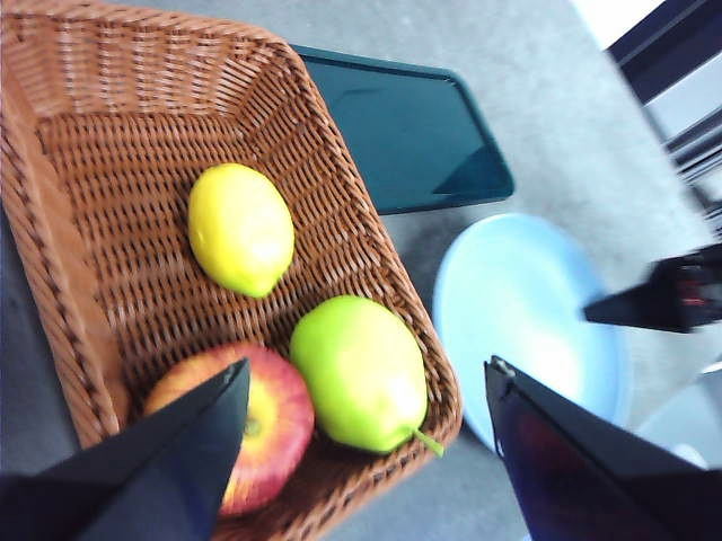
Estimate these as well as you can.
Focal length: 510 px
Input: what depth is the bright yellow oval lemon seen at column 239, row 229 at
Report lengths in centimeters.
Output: ~27.3 cm.
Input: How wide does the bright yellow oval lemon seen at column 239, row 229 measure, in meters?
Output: ~0.057 m.
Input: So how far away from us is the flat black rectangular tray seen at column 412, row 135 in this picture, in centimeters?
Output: ~49.8 cm.
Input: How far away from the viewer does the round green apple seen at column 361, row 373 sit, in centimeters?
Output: ~25.5 cm.
